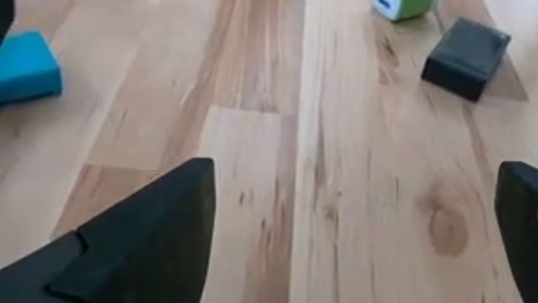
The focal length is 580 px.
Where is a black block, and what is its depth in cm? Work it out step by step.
Pixel: (464, 59)
Edge pixels: (437, 44), (494, 69)
Apparent span = sqrt((494 - 437)^2 + (69 - 44)^2) = 62 px
Actual span: about 3.5 cm
Distance from the camera = focal length * actual span / apparent span = 580 * 3.5 / 62 = 32.7 cm
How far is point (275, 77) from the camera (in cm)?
30.8
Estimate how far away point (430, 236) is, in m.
0.239
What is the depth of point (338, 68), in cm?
32.4
